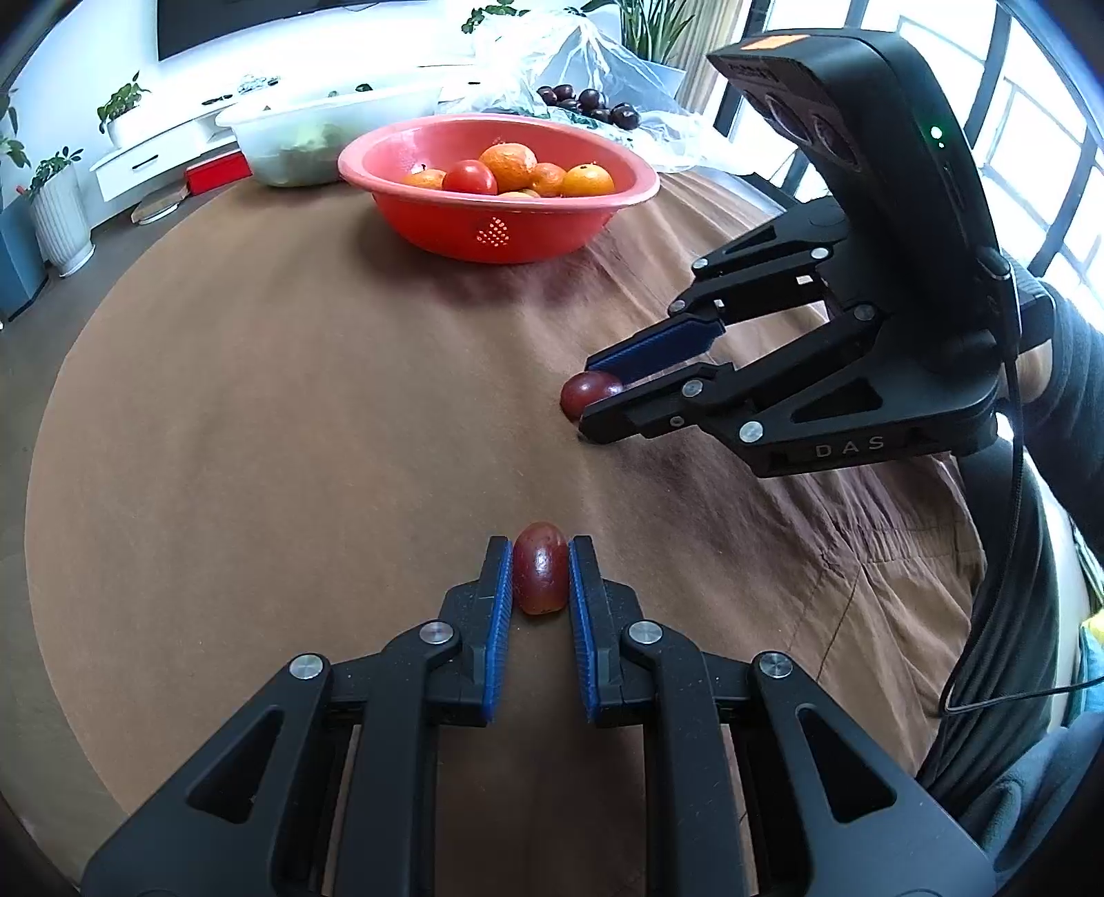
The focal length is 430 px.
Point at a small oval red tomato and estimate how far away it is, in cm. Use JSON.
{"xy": [539, 568], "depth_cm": 11.4}
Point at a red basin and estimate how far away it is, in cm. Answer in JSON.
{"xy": [497, 227], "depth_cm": 18.7}
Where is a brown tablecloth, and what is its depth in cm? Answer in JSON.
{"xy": [275, 428], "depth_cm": 14.9}
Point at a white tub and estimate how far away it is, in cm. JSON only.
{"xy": [323, 140], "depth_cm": 23.5}
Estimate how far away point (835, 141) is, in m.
0.06
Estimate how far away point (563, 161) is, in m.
0.28
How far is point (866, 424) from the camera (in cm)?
8.0
